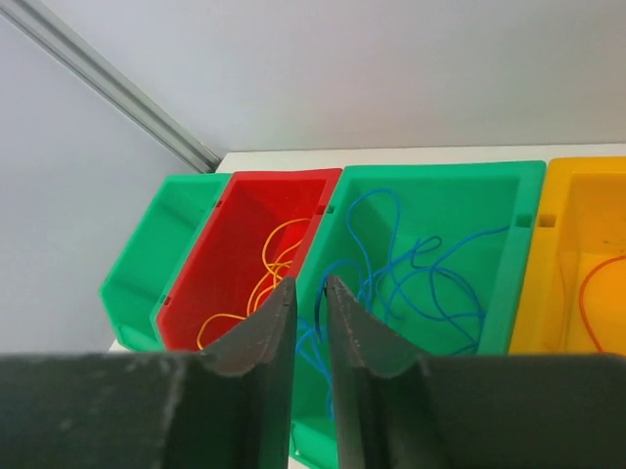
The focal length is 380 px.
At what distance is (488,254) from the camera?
0.231 m

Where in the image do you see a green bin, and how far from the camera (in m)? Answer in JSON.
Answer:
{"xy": [430, 168], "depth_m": 0.214}

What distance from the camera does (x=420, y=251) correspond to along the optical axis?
26.3cm

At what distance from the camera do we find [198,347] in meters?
0.298

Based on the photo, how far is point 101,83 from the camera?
45.5cm

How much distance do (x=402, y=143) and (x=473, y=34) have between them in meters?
0.124

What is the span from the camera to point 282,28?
0.283 metres

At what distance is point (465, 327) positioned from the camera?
231 millimetres

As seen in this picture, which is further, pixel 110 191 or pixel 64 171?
pixel 110 191

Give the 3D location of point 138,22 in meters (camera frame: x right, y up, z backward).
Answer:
(-0.164, 0.202, -0.352)

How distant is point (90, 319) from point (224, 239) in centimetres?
31.6

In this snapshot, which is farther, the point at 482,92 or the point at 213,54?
the point at 213,54

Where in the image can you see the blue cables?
[407,278]

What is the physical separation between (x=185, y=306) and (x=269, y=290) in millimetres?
70

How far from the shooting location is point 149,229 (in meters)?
0.384

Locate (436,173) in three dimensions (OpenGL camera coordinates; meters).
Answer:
(0.068, 0.037, -0.210)

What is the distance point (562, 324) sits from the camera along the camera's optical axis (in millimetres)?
178

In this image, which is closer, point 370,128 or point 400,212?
point 400,212

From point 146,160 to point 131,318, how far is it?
0.243m
